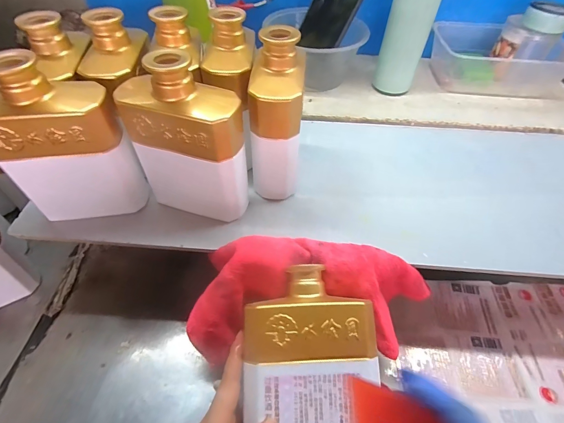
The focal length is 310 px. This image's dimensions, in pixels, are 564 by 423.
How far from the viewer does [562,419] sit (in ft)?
1.122

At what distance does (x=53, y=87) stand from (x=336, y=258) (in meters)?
0.289

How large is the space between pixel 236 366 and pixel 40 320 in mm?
297

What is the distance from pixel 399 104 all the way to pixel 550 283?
0.346 m

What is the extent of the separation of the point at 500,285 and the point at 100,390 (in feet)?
1.727

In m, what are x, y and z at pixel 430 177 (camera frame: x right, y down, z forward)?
(0.211, -0.048, 0.447)

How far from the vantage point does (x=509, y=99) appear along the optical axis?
0.524 m

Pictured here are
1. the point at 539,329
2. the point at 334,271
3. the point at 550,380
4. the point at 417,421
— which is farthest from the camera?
the point at 539,329

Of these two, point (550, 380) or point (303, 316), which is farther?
point (550, 380)

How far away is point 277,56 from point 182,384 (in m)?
0.358

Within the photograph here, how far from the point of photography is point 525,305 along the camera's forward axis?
0.431 metres

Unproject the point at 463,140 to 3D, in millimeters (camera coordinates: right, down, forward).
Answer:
(272, -106, 468)

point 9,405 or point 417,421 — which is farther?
point 9,405

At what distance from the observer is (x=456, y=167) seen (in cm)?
45.4

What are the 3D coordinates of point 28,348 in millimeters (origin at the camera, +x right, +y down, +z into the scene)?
(-300, 162, 371)

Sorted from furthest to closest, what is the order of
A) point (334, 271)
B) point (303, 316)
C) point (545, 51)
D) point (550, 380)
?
point (545, 51)
point (550, 380)
point (334, 271)
point (303, 316)

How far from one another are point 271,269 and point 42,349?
307 millimetres

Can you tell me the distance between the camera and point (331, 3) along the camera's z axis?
2.106 feet

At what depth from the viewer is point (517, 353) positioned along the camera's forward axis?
387 mm

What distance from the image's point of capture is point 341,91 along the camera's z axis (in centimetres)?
52.2

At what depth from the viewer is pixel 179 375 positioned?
0.354 metres

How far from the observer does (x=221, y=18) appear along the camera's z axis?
315 millimetres

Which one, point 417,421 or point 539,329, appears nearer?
point 417,421
